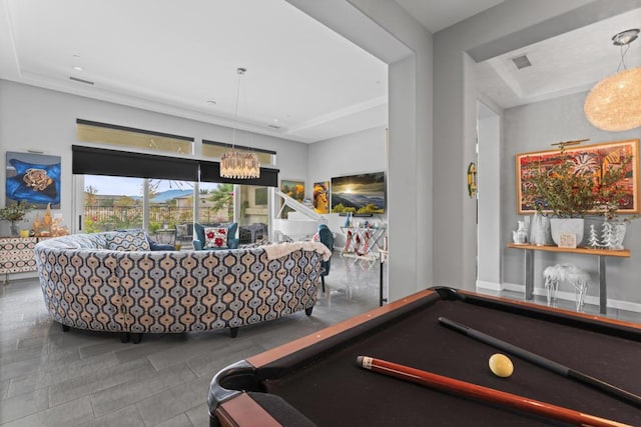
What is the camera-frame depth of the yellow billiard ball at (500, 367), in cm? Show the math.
Opposite edges: (488, 365), (513, 365)
Real size across the view ≈ 7.4 cm
Size in the image = 513 − 488 = 25 px
Focal length ≈ 290 px
Depth = focal length × real size ÷ size in the image = 290 × 7.4 ÷ 25 = 85.8 cm
